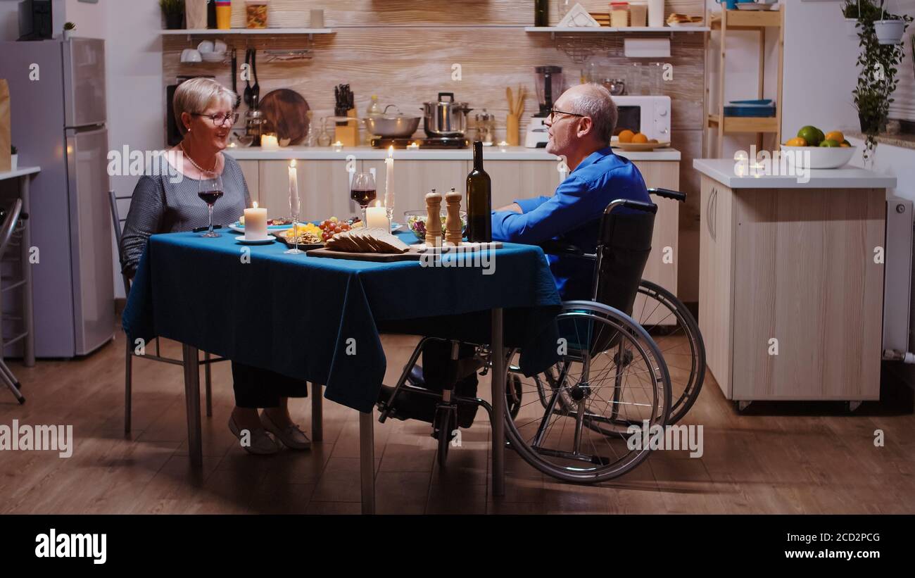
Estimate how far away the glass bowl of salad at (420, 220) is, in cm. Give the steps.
Edge pixels: (405, 224), (466, 223)
Actual size ≈ 17.9 cm
Size in pixels = √((466 − 405)² + (224 − 223)²) = 61 px
Focal length ≈ 1070 px
Depth = focal length × actual size / size in pixels = 1070 × 17.9 / 61 = 314.0 cm
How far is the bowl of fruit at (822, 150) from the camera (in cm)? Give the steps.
Edge pixels: (780, 145), (850, 159)
Actual size ≈ 26.5 cm
Size in pixels = √((850 − 780)² + (159 − 145)²) = 71 px
Depth = focal length × actual size / size in pixels = 1070 × 26.5 / 71 = 399.4 cm
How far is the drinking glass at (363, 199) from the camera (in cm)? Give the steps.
Edge pixels: (365, 172), (362, 225)
Actual size ≈ 15.0 cm
Size in pixels = √((365 − 362)² + (225 − 172)²) = 53 px
Depth = focal length × actual size / size in pixels = 1070 × 15.0 / 53 = 302.8 cm
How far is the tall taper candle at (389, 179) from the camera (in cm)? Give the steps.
Edge pixels: (391, 145), (391, 222)
Actual size ≈ 22.5 cm
Size in pixels = 222 − 145 = 77 px
Depth = focal length × actual size / size in pixels = 1070 × 22.5 / 77 = 312.7 cm
